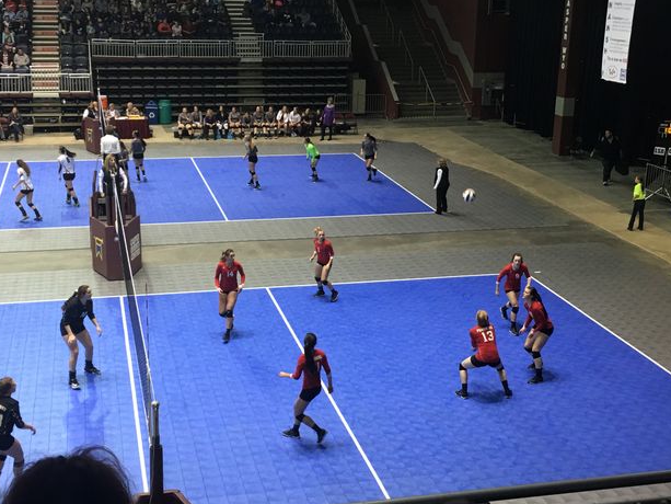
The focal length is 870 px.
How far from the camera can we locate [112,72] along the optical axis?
42285 millimetres

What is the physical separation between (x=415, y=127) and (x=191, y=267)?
23.1m

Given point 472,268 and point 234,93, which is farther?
point 234,93

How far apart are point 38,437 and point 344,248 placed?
39.4 feet

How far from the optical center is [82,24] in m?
43.1

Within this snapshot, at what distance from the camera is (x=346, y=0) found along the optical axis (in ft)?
165

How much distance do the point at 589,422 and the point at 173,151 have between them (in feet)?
82.6

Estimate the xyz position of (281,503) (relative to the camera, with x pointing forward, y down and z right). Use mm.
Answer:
(11819, 3403, -727)

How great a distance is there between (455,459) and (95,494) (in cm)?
1139

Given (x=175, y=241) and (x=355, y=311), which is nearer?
(x=355, y=311)

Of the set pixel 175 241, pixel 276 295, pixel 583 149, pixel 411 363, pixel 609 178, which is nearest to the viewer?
pixel 411 363

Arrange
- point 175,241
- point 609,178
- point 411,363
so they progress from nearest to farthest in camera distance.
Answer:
point 411,363, point 175,241, point 609,178

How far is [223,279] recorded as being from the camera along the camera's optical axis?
56.6ft

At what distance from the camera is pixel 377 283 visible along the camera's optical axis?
2103 cm

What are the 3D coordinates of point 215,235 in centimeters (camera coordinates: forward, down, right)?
(2462, -48, -340)

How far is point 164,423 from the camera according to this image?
13899mm

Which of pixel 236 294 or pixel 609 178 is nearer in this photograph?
pixel 236 294

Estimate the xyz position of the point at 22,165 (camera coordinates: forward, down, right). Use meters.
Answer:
(24.77, -2.44, -8.90)

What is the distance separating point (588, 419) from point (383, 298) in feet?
21.3

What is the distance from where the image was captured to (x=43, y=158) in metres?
34.2

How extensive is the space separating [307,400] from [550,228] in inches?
586

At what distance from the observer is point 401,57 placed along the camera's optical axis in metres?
47.8

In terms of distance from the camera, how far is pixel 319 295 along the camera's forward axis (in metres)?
20.1
